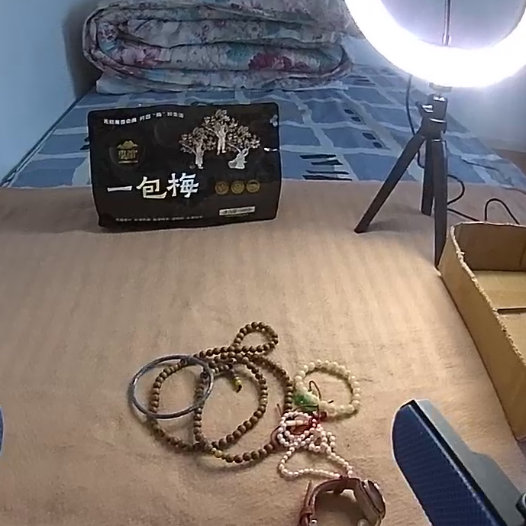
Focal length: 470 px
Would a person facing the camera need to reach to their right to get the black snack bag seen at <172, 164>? Yes
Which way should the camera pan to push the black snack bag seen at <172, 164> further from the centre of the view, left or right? Right
